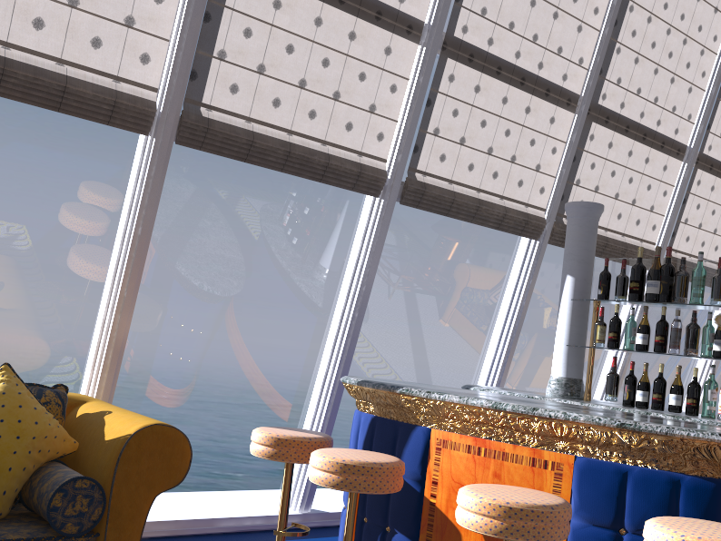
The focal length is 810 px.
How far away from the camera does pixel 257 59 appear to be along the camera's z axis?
14.3 ft

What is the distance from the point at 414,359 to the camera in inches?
1073

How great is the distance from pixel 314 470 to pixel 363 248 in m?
2.15

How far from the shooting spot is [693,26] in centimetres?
637

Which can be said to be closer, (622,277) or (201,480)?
(622,277)

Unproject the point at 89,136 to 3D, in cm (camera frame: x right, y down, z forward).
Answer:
(-805, -397, 2442)

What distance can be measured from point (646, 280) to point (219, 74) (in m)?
2.53

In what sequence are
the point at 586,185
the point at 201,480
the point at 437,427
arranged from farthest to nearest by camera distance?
the point at 201,480 → the point at 586,185 → the point at 437,427

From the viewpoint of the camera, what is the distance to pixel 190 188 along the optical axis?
25.2 meters

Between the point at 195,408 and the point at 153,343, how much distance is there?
2428 mm

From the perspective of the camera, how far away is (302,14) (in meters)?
4.45

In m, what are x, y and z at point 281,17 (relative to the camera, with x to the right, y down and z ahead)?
(-0.42, -1.35, 4.38)

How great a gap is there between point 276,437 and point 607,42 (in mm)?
3901

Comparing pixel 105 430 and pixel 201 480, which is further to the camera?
pixel 201 480

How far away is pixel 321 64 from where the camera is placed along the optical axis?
15.0 ft

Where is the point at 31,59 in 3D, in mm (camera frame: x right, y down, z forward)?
(-1488, -953, 3741)

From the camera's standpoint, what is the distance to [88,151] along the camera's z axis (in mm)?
24321

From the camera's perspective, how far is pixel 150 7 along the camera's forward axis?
3987mm

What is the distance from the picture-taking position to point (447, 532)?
3387mm

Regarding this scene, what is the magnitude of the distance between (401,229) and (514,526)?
25.0 metres

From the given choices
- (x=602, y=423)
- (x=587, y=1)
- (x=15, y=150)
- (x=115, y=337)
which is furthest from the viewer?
(x=15, y=150)

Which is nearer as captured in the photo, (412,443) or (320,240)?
(412,443)

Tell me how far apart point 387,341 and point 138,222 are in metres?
23.0
